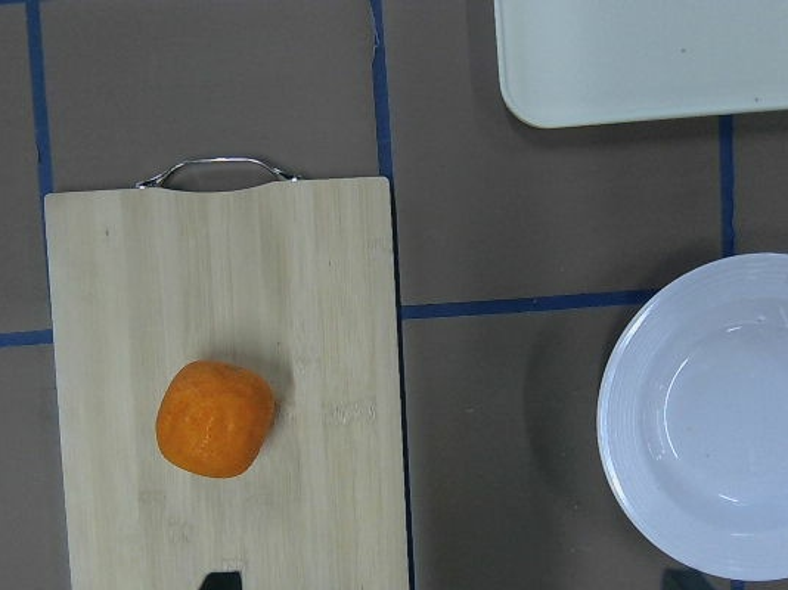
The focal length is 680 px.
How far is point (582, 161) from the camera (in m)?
0.49
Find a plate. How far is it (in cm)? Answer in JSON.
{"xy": [722, 416], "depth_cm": 49.6}
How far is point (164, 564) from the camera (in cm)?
50.8
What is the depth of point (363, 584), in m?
0.51
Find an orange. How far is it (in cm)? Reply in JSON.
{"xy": [217, 409], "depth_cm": 43.7}
